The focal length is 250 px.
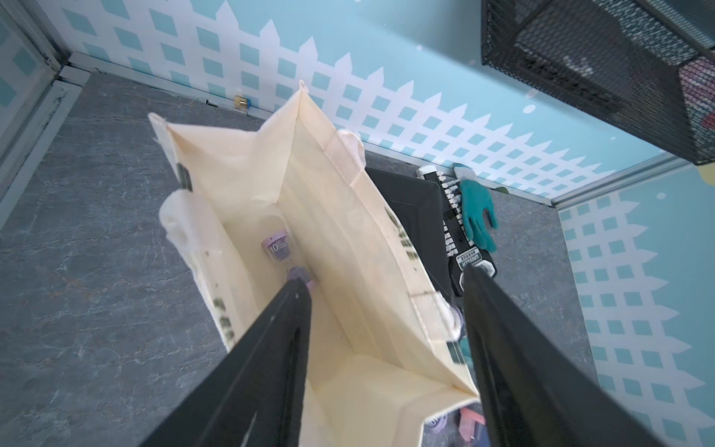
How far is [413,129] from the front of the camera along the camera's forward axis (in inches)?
19.61

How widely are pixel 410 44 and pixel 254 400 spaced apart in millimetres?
423

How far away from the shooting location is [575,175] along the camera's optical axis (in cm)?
63.3

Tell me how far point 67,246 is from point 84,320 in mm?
95

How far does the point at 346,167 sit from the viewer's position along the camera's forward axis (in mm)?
208

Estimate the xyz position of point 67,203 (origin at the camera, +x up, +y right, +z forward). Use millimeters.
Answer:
(20, -389, 338)

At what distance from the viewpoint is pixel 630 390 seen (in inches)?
22.20

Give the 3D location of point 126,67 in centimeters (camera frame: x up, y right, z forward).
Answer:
(23.4, -37.6, 41.0)

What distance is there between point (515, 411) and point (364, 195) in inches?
6.21

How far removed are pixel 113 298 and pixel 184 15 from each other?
367 mm

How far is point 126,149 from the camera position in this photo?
0.396 metres

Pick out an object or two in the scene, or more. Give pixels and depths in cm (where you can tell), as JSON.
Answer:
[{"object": "boxy cream canvas bag", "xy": [232, 162]}, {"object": "purple hourglass", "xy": [276, 248], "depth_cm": 36.9}]

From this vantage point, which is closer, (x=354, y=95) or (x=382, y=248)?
(x=382, y=248)

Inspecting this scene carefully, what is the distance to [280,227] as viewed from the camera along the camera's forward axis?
1.243 ft

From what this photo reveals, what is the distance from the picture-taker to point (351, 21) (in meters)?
0.332

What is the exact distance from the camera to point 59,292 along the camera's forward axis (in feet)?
0.990

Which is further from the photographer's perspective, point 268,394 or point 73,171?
point 73,171
